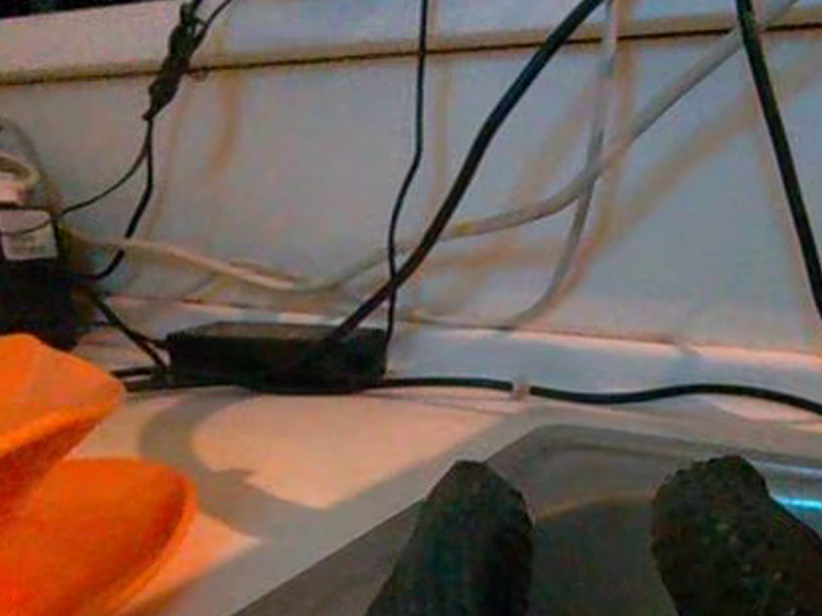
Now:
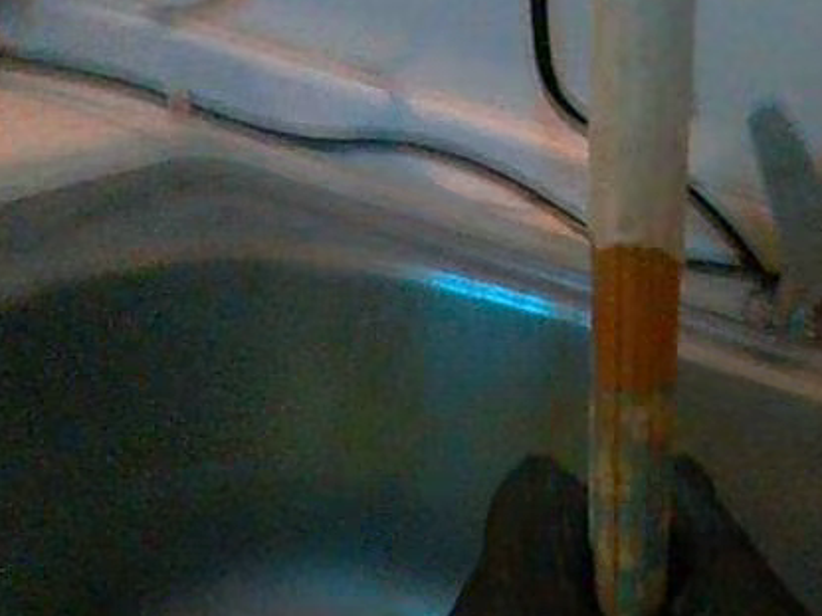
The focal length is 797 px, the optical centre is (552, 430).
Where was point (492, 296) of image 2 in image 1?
[810, 503]
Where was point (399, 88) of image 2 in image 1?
[689, 344]
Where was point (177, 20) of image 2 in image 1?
[515, 328]
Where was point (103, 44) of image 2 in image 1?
[463, 356]
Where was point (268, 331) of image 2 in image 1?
[626, 558]
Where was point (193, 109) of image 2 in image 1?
[532, 391]
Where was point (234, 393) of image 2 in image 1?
[604, 613]
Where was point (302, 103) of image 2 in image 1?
[613, 371]
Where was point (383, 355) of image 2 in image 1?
hidden
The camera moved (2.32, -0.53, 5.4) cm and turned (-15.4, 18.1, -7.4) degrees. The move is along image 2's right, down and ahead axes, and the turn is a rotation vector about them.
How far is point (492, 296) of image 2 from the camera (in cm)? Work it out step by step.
Match in image 1: (810, 503)
Lens distortion: small
Corrected for the turn = (810, 503) rotated by (15.4, -18.1, 7.4) degrees = (553, 303)
Disparity in x = 553 - 492 = 61 px
Pixels from centre = 553 - 552 = 1 px
Depth = (focal length * move right - pixels from centre * move ahead) / disparity = (797 * 2.32 - 1 * 5.4) / 61 = (1849.04 - 5.4) / 61 = 1843.64 / 61 = 30.2 cm
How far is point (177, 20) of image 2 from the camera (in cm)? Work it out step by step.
Match in image 1: (515, 328)
Lens distortion: small
Corrected for the turn = (515, 328) rotated by (15.4, -18.1, 7.4) degrees = (267, 57)
Disparity in x = 267 - 177 = 90 px
Pixels from centre = 267 - 552 = -285 px
Depth = (focal length * move right - pixels from centre * move ahead) / disparity = (797 * 2.32 - (-285) * 5.4) / 90 = (1849.04 - (-1539)) / 90 = 3388.04 / 90 = 37.6 cm
